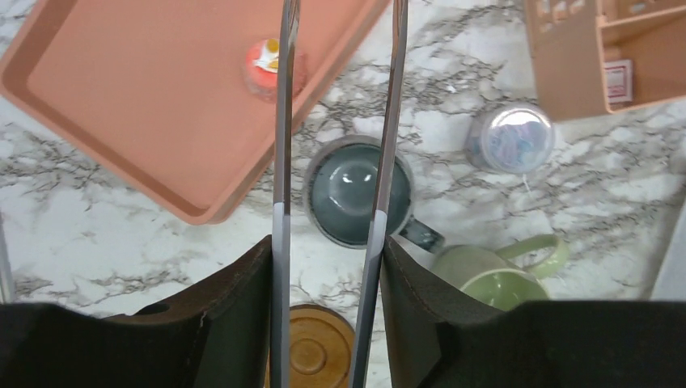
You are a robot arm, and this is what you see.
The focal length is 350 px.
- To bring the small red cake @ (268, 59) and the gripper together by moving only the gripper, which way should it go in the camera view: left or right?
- Left
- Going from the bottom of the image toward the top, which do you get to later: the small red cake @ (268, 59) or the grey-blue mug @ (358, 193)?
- The small red cake
